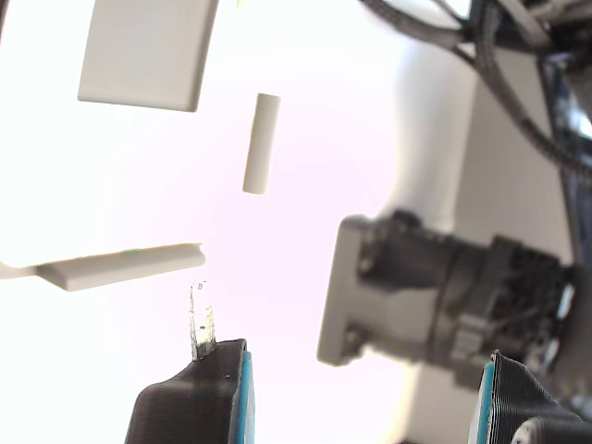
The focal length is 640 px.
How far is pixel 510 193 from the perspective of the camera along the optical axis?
112.5 cm

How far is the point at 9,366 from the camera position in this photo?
268mm

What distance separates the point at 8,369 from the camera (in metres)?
0.268
